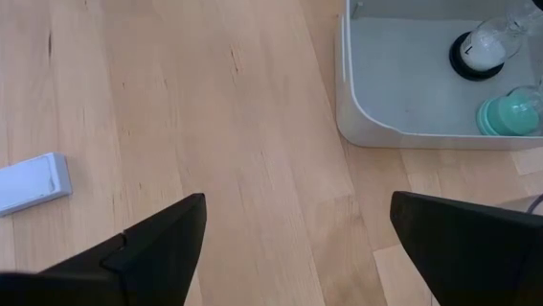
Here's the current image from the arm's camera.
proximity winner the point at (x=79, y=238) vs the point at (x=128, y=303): The point at (x=128, y=303).
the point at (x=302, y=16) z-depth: 296 mm.
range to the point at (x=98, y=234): 254 mm.
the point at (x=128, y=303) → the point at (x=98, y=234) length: 228 mm.
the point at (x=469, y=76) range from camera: 276 mm.
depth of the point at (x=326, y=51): 288 mm.
